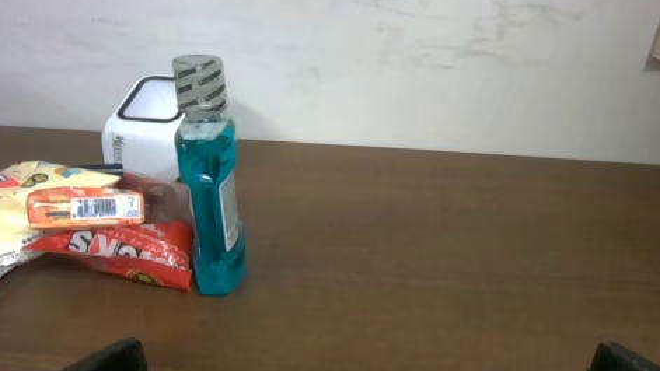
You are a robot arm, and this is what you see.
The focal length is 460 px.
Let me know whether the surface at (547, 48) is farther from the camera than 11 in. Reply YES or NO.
YES
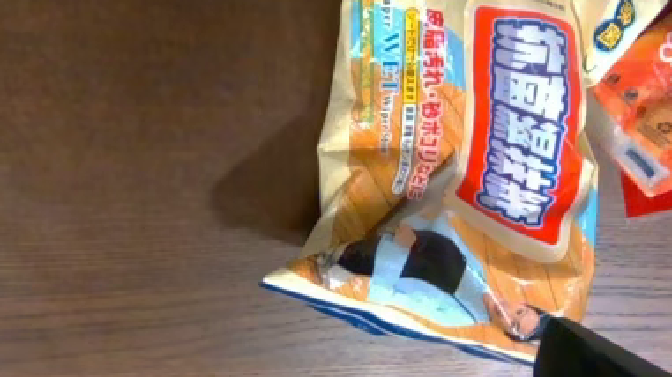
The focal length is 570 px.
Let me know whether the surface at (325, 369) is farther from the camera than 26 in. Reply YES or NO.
NO
